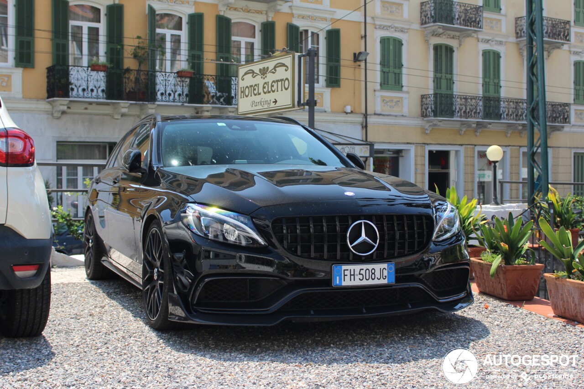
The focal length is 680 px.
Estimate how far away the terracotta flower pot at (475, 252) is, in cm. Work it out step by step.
Edges: (468, 249), (486, 249)
Actual size ≈ 17.8 cm
Size in pixels = 486 − 468 = 18 px
Distance = focal length × actual size ÷ size in pixels = 680 × 17.8 ÷ 18 = 672.4 cm
